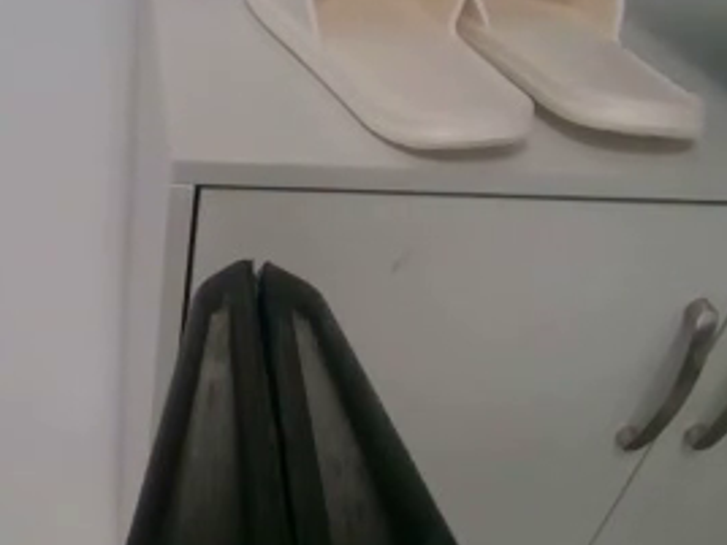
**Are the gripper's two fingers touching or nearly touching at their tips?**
Yes, nearly touching.

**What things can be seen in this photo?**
A pair of pale slippers, a white cabinet with curved metal handles, and the dark fingers of a gripper are in view.

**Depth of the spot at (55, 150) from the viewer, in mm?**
616 mm

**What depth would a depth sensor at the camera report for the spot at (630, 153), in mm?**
406 mm

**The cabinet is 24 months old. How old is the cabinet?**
The cabinet is 24 months old.

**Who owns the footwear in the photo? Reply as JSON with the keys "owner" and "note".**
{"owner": null, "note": "The photo can't show who owns it."}

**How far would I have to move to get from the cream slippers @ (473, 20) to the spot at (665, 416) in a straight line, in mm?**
214 mm

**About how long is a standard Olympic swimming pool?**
About 50 metres.

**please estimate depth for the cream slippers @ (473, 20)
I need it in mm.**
449 mm

